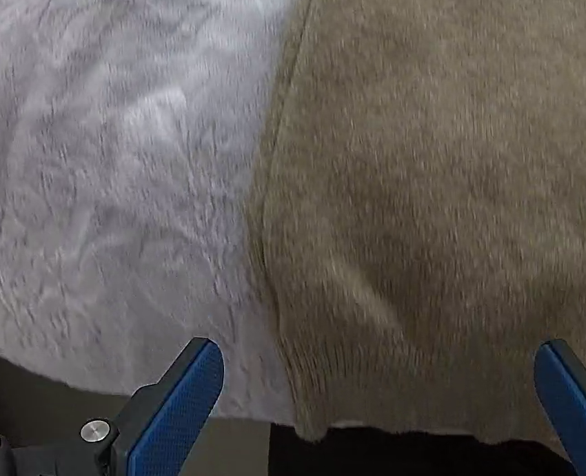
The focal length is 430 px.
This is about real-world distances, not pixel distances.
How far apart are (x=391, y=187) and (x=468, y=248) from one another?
1.29 inches

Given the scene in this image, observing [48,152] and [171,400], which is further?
[48,152]

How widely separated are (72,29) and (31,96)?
1.35 inches

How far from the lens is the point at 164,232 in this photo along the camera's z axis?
155mm

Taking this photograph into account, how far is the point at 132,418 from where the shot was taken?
3.19 inches

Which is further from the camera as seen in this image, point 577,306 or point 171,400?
point 577,306

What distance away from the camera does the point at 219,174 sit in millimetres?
150

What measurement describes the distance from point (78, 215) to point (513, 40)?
0.190 m

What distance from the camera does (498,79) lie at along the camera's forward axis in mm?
137

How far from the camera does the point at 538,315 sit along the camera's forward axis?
13.5cm

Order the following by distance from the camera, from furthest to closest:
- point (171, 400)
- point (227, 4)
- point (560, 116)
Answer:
point (227, 4) > point (560, 116) > point (171, 400)

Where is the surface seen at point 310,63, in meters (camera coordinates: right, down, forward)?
(0.005, -0.062, 0.142)

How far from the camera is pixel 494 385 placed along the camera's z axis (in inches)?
5.79

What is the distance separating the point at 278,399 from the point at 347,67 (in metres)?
0.131

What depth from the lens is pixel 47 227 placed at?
16.3 cm

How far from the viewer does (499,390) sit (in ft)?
0.486

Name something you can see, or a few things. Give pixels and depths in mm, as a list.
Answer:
- lilac bedspread (63, 65): 156 mm
- brown knit sweater (547, 140): 131 mm

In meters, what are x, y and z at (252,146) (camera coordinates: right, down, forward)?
(-0.015, -0.032, 0.146)
